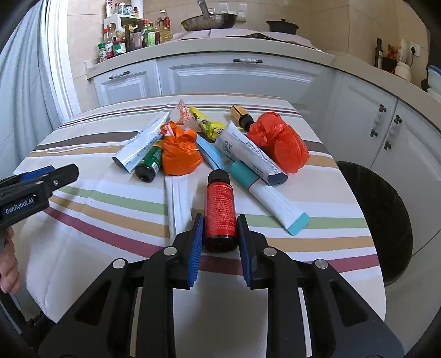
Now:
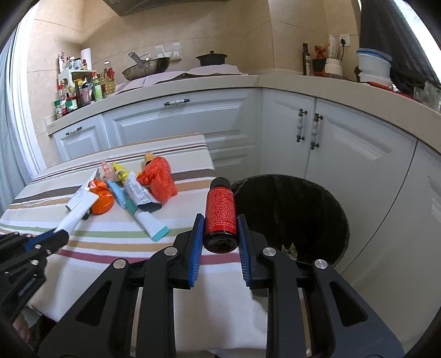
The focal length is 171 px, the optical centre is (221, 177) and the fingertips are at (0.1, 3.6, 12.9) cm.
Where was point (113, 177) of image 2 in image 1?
[192, 126]
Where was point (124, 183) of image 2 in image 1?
[219, 137]
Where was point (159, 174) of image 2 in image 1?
[289, 136]
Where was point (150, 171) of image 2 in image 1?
[273, 129]
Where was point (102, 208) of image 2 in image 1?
[186, 168]
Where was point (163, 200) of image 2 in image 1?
[292, 171]
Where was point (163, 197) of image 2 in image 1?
[294, 168]
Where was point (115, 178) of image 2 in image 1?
[196, 127]
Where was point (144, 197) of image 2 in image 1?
[270, 164]
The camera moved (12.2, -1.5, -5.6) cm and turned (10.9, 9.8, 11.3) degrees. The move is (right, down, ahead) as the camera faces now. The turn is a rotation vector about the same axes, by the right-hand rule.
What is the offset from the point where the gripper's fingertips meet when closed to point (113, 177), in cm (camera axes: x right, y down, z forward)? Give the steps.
Match in image 1: (192, 126)
Lens distortion: too large to triangulate
Depth by eye ≈ 28.8 cm
Right of the camera ≈ -21.4 cm
Down from the camera ≈ 0.0 cm
Offset = (right, down, depth) - fingertips = (-21.4, 0.0, 28.8) - (0.1, 3.6, 12.9) = (-21.5, -3.6, 15.9) cm
Would closing now pinch that exact spot? no
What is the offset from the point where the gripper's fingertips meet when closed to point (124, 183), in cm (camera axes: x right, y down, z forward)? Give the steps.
Match in image 1: (219, 137)
Lens distortion: too large to triangulate
Depth by eye ≈ 25.1 cm
Right of the camera ≈ -16.2 cm
Down from the camera ≈ 1.0 cm
Offset = (right, down, depth) - fingertips = (-16.2, 1.0, 25.1) - (0.1, 3.6, 12.9) = (-16.3, -2.6, 12.2) cm
Would closing now pinch that exact spot? no
